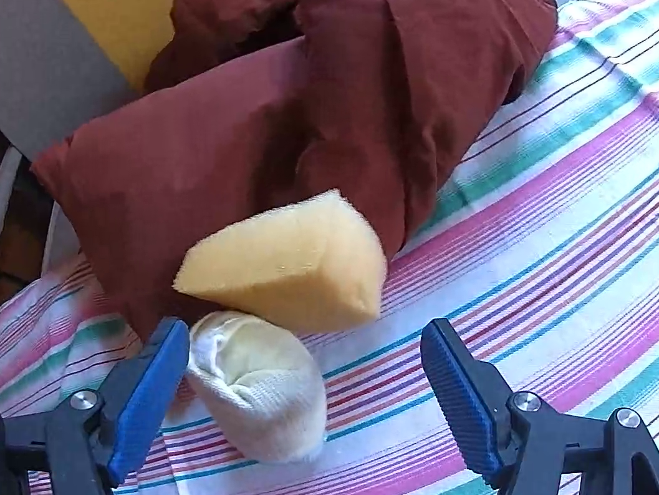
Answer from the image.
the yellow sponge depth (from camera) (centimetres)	13.0
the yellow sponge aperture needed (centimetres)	4.9
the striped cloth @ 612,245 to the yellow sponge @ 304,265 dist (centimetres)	15.5
